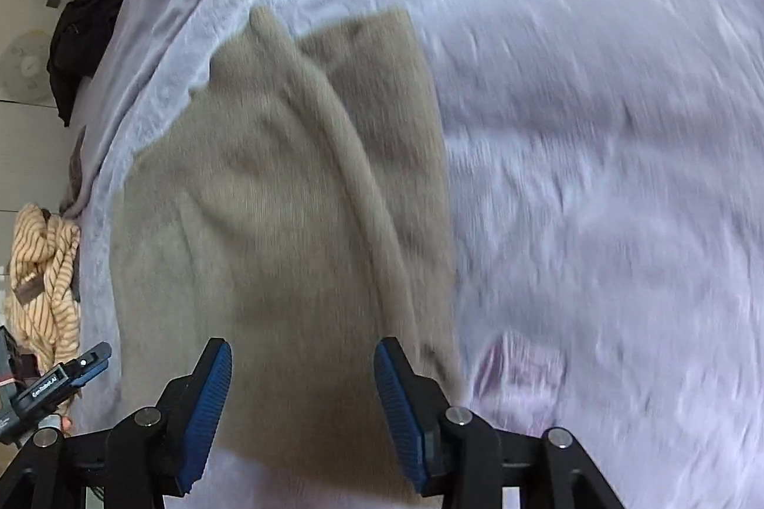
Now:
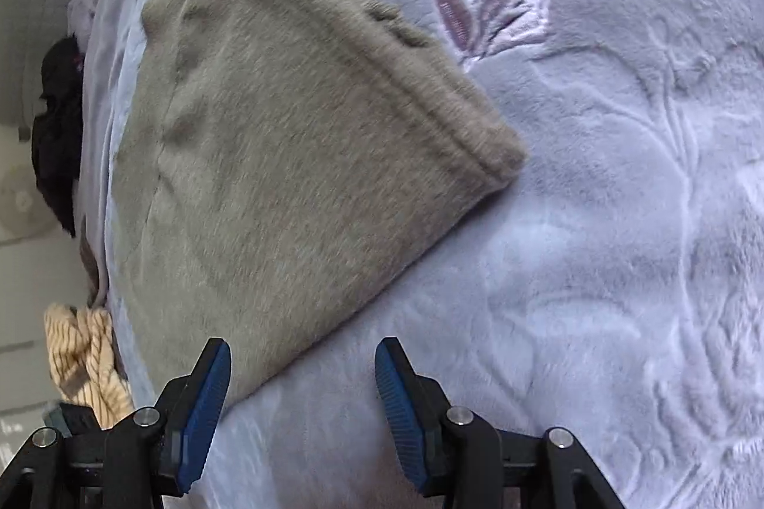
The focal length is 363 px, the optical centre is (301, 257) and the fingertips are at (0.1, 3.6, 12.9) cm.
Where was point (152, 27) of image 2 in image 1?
[222, 76]
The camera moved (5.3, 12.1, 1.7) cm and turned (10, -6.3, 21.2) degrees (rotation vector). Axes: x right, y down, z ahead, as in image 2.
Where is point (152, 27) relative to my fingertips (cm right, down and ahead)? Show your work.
Same point in image 1: (222, 76)
Lens distortion: too large to triangulate
Estimated depth ≈ 22.4 cm
Right of the camera ≈ -11.8 cm
Down from the camera ≈ -18.1 cm
Offset = (right, down, depth) − fingertips = (-11.8, -18.1, 22.4) − (0.1, 3.6, 12.9) = (-11.9, -21.7, 9.5) cm
Between the fingers? no
